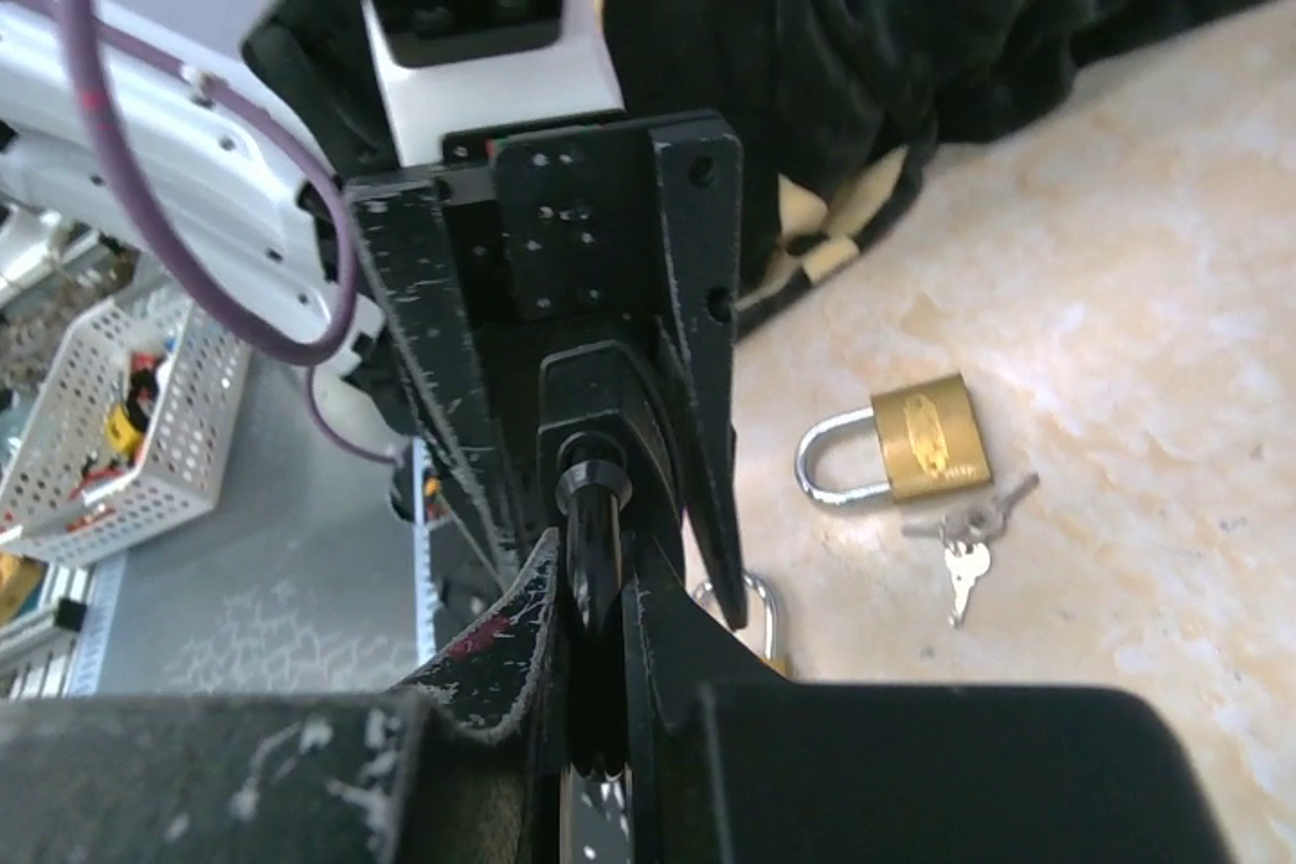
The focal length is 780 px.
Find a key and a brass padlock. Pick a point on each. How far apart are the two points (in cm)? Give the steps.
Key: pixel (965, 557), depth ≈ 39.0 cm
Brass padlock: pixel (924, 414), depth ≈ 42.2 cm
Difference across the image ≈ 7.3 cm
Depth difference = 42.2 − 39.0 = 3.2 cm
Total distance = √(difference across the image² + depth difference²) = √(7.3² + 3.2²) = 8.0 cm
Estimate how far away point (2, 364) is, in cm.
149.6
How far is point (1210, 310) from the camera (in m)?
0.394
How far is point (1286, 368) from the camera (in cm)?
36.5
